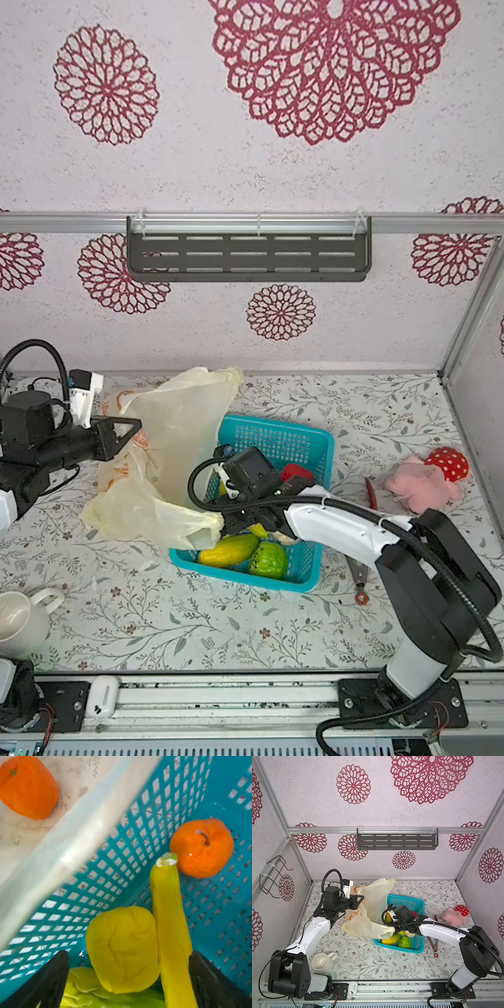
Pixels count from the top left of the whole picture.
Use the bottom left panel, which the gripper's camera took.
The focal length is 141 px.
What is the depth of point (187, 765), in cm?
10.7
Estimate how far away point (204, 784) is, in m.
0.144
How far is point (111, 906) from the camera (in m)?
0.167
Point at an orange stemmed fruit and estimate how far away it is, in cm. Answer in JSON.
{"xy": [201, 847], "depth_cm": 12.7}
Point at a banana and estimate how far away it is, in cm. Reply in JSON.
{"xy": [168, 913], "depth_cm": 12.1}
